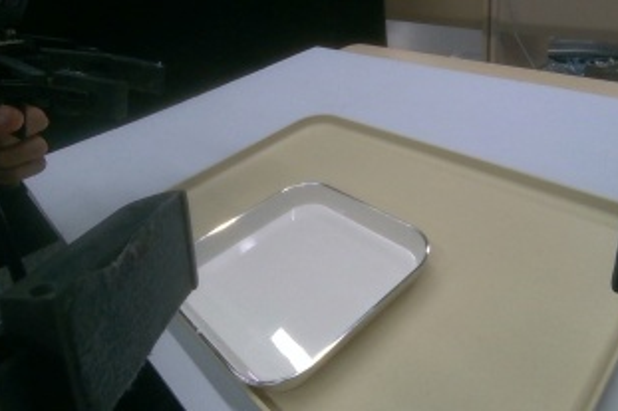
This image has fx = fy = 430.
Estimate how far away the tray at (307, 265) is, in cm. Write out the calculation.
Actual size ≈ 16.2 cm
Opposite edges: (213, 345), (364, 205)
Apparent size = sqrt((364 - 213)^2 + (345 - 205)^2) = 206 px
Depth = focal length * actual size / apparent size = 430 * 16.2 / 206 = 33.8 cm
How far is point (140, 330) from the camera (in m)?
0.07
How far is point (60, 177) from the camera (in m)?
0.50
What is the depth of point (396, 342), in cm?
27.3
